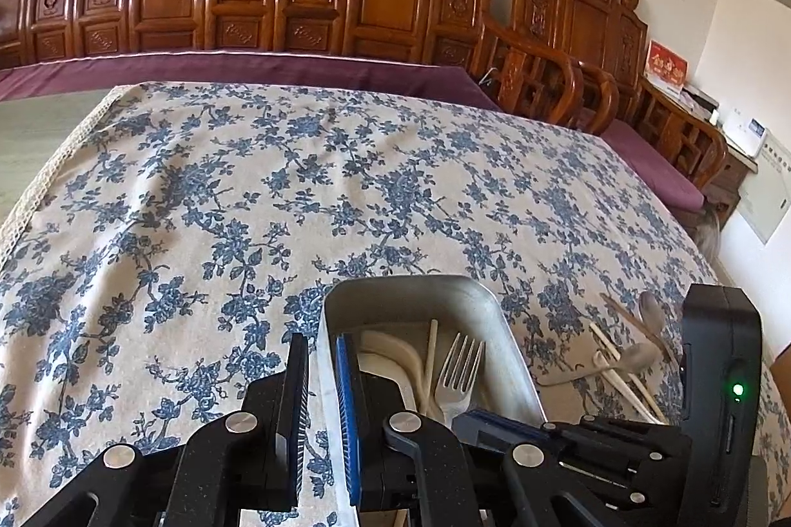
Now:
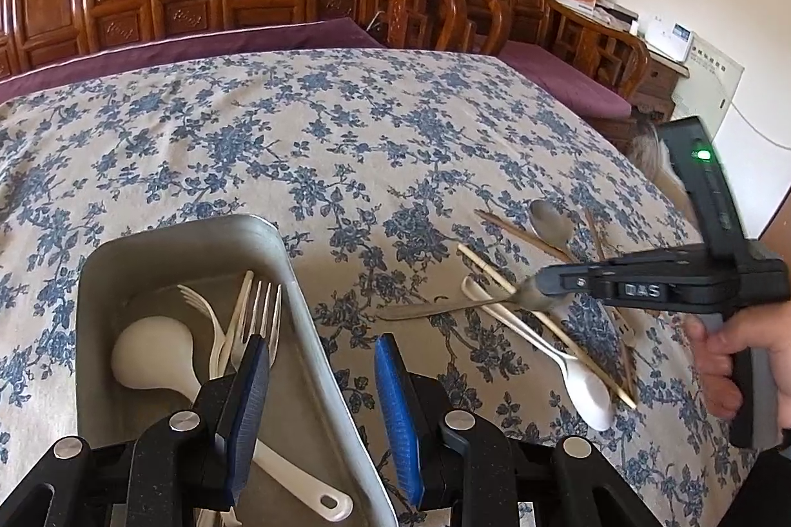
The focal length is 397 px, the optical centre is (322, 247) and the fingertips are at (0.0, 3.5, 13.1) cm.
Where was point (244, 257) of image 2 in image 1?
[444, 310]
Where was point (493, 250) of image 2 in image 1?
[612, 331]
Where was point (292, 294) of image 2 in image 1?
[503, 352]
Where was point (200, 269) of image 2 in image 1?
[401, 314]
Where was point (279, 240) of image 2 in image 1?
[492, 305]
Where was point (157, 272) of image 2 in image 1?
[372, 312]
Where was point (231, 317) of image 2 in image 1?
[427, 362]
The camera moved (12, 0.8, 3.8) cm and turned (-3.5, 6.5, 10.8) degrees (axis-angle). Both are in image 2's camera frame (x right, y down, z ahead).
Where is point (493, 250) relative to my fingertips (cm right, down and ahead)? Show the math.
Same point in image 1: (612, 331)
Lens distortion: too large to triangulate
Depth by eye: about 30.8 cm
Right of the camera: about 14.1 cm
Down from the camera: about 0.3 cm
From the fingertips = (right, down, depth) - fingertips = (14.1, 0.3, 30.8) - (0.0, 3.5, 13.1) = (14.1, -3.2, 17.7) cm
Would the fingertips close on that exact spot? no
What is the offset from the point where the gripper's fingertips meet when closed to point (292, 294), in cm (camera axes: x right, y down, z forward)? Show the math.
Same point in image 1: (503, 352)
Lens distortion: too large to triangulate
Depth by eye: about 22.3 cm
Right of the camera = (x - centre x) * depth / focal length = (292 - 322) * 22.3 / 397 = -1.7 cm
Down from the camera = (y - centre y) * depth / focal length = (294 - 247) * 22.3 / 397 = 2.6 cm
From the fingertips = (right, down, depth) - fingertips = (-1.7, 2.6, 22.3) - (0.0, 3.5, 13.1) = (-1.7, -0.9, 9.2) cm
Would the fingertips close on that exact spot? no
